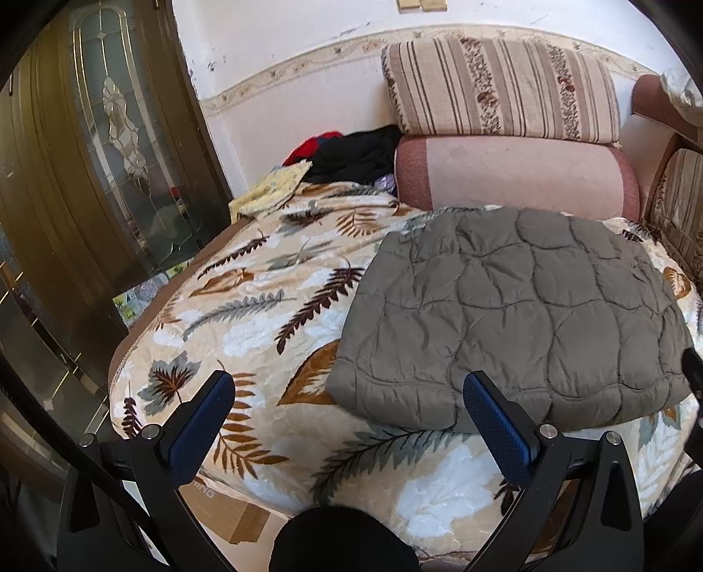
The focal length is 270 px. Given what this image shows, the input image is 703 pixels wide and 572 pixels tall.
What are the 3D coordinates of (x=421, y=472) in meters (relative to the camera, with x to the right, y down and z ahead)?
(0.075, 0.186, 0.233)

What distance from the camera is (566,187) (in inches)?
20.50

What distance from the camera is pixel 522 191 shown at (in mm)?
586

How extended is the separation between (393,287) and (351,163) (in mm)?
645

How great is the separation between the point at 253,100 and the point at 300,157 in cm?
41.5

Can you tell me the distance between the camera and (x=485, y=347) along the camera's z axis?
234 mm

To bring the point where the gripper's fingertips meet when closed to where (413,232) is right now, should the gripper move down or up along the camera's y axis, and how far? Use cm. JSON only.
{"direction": "up", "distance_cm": 13.4}

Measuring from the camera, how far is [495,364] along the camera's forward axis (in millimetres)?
219

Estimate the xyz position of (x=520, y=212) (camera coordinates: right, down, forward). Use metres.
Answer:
(0.253, -0.122, 0.331)

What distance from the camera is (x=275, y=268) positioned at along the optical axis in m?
0.592

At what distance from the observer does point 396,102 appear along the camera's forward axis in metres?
0.623

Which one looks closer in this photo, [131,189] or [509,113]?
[509,113]

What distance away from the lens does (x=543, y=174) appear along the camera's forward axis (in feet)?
1.774

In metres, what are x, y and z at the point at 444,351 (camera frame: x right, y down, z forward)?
(0.093, 0.055, 0.250)

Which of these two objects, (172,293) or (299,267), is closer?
(299,267)

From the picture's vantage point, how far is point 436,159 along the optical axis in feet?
2.149

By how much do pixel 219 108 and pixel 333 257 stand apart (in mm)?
1122

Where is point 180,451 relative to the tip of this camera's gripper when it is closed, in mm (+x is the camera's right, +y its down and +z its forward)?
(-51, 12, -71)

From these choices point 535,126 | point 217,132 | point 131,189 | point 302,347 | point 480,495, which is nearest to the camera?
point 480,495

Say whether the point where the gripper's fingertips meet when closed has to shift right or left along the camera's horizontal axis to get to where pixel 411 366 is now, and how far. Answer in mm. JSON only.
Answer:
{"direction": "right", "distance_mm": 60}

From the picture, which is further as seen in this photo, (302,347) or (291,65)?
(291,65)

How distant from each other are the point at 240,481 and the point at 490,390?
33.2 centimetres

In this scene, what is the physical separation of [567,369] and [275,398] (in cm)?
34.5

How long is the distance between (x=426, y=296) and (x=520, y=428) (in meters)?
0.248

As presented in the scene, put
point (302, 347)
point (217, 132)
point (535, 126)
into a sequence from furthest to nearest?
1. point (217, 132)
2. point (535, 126)
3. point (302, 347)

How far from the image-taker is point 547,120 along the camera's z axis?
0.495 metres

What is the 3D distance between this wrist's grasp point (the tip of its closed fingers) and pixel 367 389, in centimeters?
13.3
